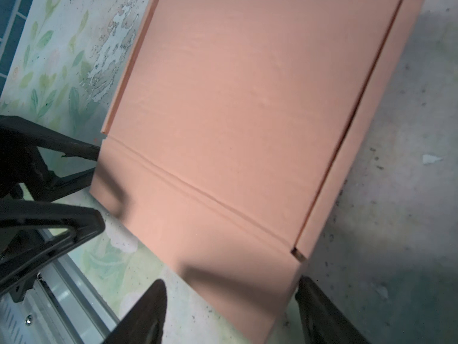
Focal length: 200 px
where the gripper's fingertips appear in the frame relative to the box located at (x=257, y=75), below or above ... Below
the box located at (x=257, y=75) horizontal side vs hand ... Right
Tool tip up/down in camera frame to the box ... Up
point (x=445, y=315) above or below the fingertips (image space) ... Below
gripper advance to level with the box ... 4.2 cm
